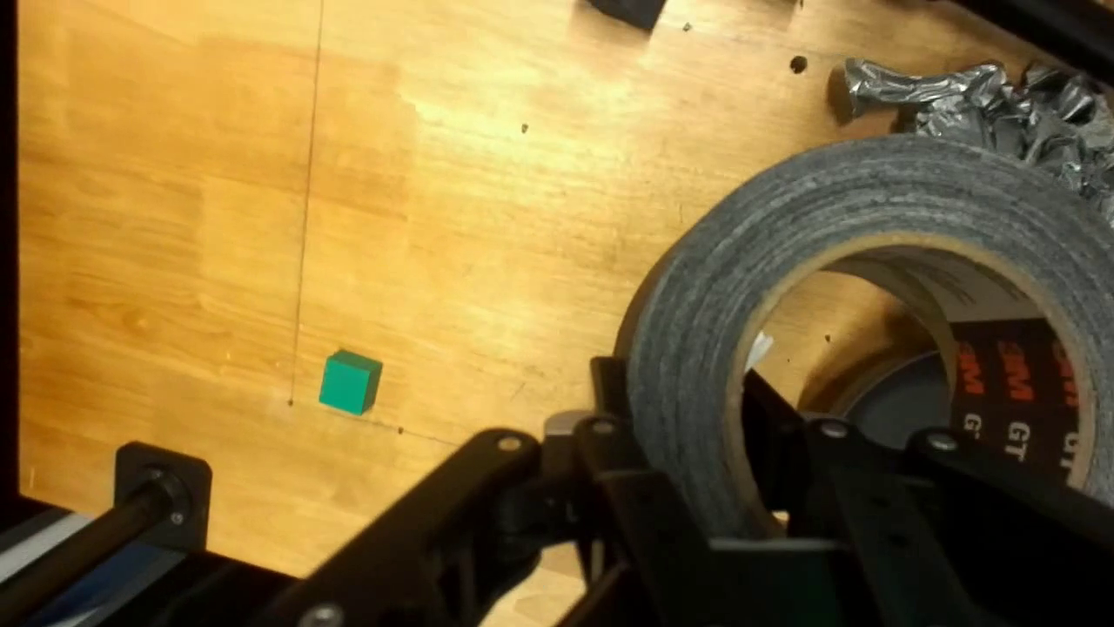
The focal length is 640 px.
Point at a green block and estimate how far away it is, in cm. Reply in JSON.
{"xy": [347, 383], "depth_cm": 43.7}
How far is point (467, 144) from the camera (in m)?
0.41
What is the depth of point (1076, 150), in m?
0.32
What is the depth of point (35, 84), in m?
0.45
